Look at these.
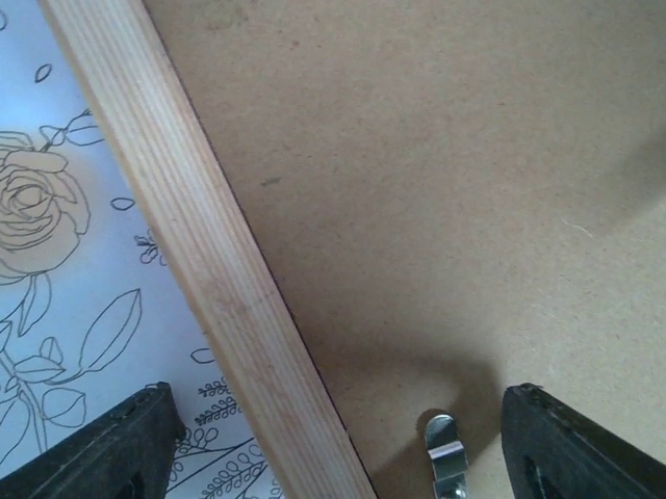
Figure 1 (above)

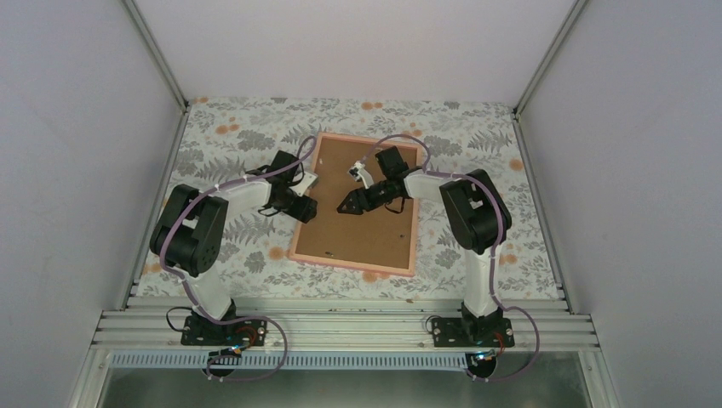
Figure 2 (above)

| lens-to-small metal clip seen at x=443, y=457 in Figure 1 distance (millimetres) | 98 |
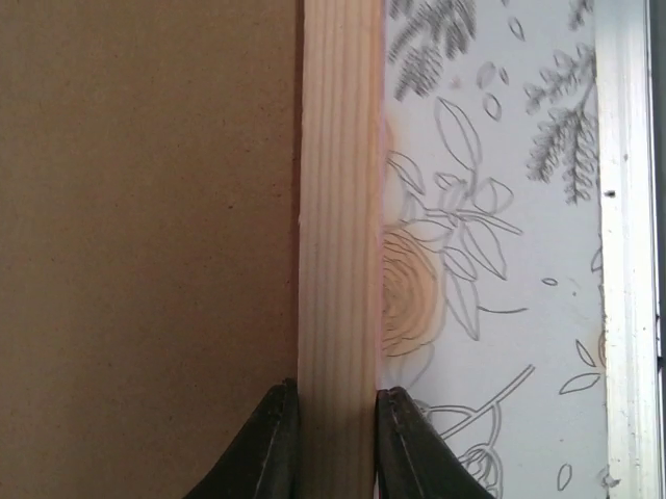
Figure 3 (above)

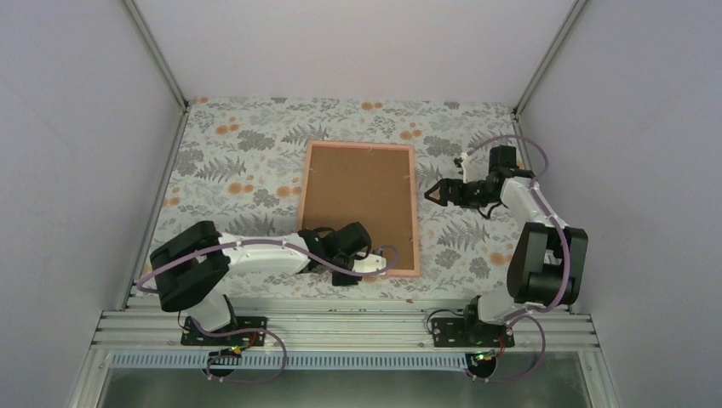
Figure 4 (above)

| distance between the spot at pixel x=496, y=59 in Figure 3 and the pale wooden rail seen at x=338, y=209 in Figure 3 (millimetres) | 68 |
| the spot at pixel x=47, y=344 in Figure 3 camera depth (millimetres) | 115 |
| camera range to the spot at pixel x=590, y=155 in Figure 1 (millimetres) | 105 |
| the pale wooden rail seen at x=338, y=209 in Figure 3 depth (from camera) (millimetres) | 84 |
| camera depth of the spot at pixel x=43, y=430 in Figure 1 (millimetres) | 93 |
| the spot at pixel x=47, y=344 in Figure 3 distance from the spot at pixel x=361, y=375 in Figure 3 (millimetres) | 86 |
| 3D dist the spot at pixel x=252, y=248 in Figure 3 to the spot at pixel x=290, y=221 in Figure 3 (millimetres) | 11 |
